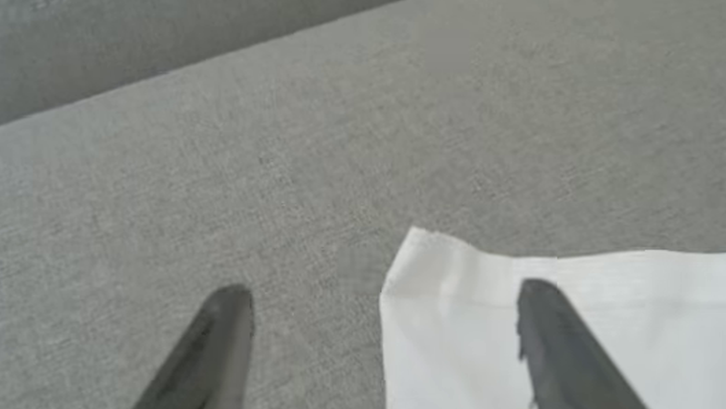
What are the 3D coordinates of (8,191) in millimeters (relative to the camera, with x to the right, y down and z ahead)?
(-120, -4, 230)

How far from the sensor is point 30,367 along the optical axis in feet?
0.609

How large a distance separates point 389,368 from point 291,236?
5.3 centimetres

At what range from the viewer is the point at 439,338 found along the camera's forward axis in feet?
0.604

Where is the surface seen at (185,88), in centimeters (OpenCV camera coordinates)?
(-6.9, -4.5, 26.5)

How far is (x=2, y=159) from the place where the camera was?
0.798 ft

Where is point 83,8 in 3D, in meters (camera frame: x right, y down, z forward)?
(-0.135, -0.094, 0.331)

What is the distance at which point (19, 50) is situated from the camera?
32.6cm

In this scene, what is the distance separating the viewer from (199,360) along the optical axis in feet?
0.283

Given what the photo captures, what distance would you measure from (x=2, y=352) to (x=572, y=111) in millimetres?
197

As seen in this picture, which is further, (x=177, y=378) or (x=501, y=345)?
(x=501, y=345)

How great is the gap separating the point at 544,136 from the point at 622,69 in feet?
0.157

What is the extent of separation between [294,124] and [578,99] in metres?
0.102

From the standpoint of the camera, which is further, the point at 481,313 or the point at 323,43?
the point at 323,43

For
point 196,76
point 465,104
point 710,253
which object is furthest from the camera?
point 196,76

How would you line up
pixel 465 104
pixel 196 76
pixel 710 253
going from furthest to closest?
pixel 196 76 > pixel 465 104 > pixel 710 253

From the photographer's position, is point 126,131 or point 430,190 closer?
point 430,190

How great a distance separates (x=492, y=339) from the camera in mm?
184

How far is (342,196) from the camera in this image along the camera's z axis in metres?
0.216

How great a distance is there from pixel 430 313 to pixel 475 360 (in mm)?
18

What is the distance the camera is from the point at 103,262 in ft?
0.671

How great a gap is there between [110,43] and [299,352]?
0.223 m

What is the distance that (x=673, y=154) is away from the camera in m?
0.224
